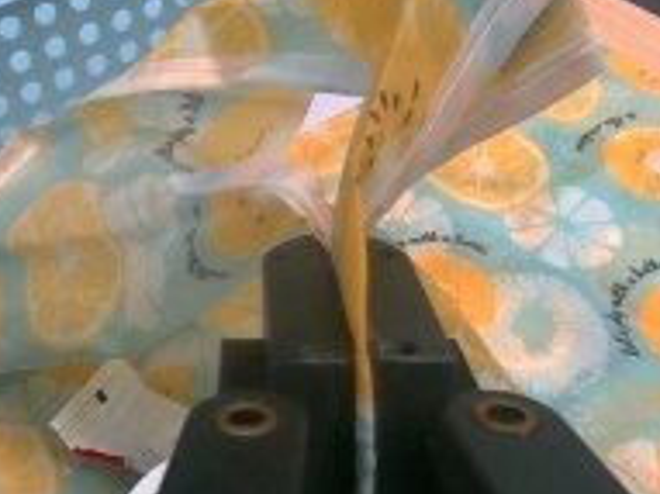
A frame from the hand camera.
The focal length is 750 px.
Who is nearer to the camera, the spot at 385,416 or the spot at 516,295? spot at 385,416
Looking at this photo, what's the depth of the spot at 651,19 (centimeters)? 42.3
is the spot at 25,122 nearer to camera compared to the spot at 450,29 No.
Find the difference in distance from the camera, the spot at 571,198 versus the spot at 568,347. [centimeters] 4.5
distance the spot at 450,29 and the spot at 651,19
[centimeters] 37.4
